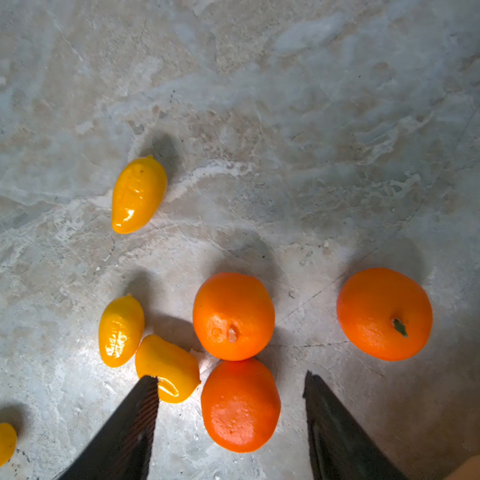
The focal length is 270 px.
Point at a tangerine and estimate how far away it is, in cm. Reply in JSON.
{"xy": [384, 305], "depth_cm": 12.7}
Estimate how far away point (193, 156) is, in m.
0.151
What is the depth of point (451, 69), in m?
0.140
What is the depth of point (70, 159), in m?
0.154
